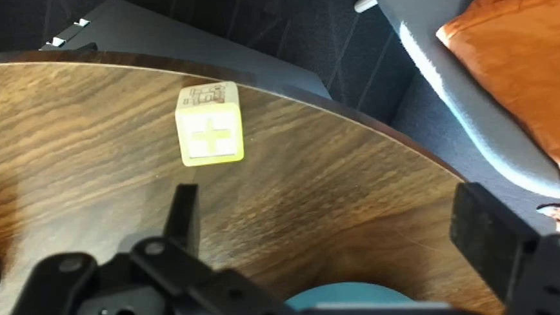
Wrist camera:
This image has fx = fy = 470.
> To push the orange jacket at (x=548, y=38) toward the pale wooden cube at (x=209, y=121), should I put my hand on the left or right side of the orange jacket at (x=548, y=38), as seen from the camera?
right
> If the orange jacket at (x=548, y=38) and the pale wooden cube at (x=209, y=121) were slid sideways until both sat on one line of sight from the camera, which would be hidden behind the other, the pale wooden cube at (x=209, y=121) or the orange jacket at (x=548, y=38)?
the orange jacket
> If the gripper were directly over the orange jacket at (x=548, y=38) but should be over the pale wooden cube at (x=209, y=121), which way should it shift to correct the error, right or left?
left
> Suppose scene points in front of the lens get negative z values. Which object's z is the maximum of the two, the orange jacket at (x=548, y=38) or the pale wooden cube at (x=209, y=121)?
the pale wooden cube
